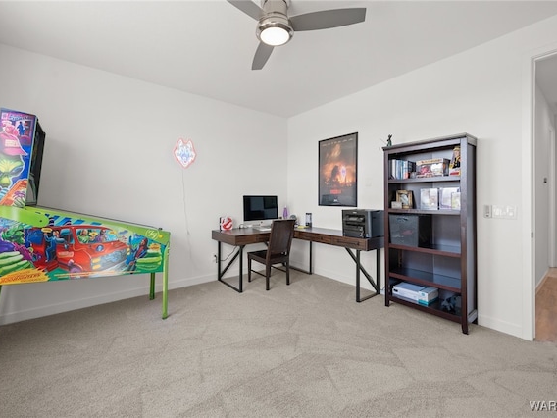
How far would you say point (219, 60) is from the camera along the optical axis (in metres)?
2.87

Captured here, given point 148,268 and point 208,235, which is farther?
point 208,235

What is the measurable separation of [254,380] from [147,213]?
246 centimetres

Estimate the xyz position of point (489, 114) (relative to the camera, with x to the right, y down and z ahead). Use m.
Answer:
(2.02, -0.91, 2.65)

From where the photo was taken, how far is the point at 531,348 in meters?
2.26

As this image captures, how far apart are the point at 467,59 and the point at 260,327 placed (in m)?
3.37

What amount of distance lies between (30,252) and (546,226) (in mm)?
6523

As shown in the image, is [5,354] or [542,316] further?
[542,316]

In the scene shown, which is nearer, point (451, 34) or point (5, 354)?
point (5, 354)

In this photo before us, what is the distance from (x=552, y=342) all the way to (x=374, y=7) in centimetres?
313

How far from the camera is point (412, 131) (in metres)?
3.23

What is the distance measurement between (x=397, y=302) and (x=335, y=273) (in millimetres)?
1168

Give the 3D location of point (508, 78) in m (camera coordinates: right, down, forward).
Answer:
(2.10, -1.20, 2.54)

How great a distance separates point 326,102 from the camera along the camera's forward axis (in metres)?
4.20

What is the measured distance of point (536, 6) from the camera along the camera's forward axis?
2.17 m

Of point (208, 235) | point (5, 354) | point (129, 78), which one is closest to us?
point (5, 354)

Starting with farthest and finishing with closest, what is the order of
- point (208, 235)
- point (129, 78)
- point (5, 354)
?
point (208, 235) > point (129, 78) > point (5, 354)

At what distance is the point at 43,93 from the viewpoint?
9.02 ft

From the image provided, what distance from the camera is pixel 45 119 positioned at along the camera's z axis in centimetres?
277

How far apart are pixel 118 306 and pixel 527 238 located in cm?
413

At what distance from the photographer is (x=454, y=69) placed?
2.88 meters

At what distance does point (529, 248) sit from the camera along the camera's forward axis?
2430 mm

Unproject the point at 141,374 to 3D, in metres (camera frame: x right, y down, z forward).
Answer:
(-0.96, 1.16, 1.86)
